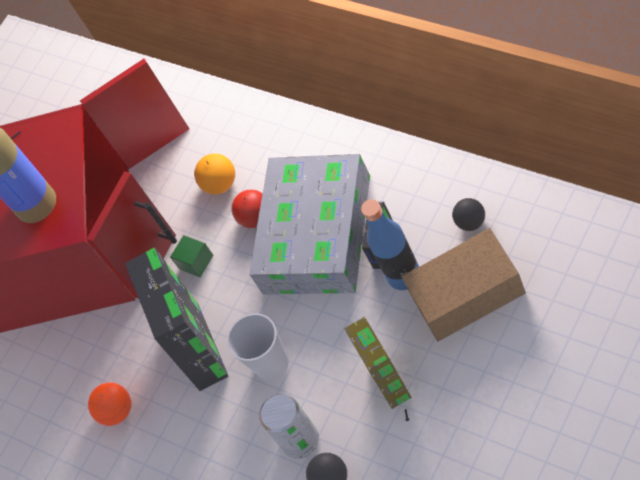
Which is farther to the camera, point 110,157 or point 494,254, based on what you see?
point 110,157

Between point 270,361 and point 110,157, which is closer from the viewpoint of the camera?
point 270,361

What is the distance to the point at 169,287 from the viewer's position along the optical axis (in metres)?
2.443

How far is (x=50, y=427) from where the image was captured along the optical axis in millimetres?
2629

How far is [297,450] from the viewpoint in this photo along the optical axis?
243.6 cm

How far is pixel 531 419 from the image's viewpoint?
2389mm

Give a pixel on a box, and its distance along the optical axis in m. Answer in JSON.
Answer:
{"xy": [310, 225], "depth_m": 2.591}

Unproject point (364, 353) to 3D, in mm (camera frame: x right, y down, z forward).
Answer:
(69, 176, 2349)

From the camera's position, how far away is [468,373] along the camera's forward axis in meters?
2.458

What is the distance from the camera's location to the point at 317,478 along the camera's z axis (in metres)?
2.375

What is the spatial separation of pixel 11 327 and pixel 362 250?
65.9cm

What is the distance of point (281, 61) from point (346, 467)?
0.988 m

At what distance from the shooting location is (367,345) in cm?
235.4

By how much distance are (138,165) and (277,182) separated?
1.108 ft

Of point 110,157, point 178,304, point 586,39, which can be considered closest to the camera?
point 178,304

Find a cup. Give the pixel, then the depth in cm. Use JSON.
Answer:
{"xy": [256, 343], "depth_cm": 255.7}

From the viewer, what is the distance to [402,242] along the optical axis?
246.0cm

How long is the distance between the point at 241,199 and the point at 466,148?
0.554 meters

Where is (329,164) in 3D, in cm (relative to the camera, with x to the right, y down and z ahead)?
(1.7, -13.2, 264.1)
